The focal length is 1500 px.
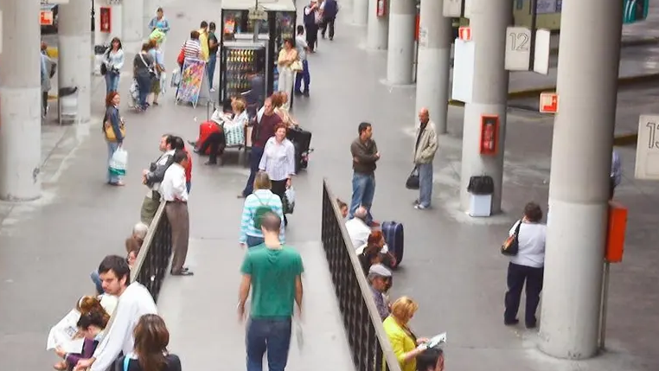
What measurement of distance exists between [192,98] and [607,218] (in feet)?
53.0

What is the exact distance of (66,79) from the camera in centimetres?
2816

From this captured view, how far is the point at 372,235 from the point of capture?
14946 mm

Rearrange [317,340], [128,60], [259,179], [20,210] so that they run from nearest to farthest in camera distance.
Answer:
[317,340]
[259,179]
[20,210]
[128,60]

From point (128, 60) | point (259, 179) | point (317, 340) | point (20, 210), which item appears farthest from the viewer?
point (128, 60)

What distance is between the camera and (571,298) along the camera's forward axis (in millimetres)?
15510

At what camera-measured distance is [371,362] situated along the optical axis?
11637mm

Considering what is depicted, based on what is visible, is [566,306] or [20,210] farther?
[20,210]

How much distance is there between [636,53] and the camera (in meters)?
42.5

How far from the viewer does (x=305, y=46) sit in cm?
4103

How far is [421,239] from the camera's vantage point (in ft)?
66.3

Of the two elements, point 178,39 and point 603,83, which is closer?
point 603,83

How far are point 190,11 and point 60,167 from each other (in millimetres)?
24718

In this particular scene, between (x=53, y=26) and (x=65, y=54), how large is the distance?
8022 millimetres

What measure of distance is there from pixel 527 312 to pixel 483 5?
228 inches

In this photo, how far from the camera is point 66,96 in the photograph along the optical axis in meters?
28.1

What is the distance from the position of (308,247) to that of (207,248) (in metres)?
1.36

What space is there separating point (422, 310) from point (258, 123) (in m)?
5.26

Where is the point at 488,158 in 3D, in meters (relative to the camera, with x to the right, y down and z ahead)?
(2.28, -0.38, 21.68)

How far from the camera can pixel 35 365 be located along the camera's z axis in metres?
14.6

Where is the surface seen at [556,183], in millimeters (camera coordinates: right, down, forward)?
(2368, -18, 15774)

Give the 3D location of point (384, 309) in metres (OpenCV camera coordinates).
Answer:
(0.49, 1.11, 13.53)

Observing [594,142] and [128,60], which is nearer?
[594,142]
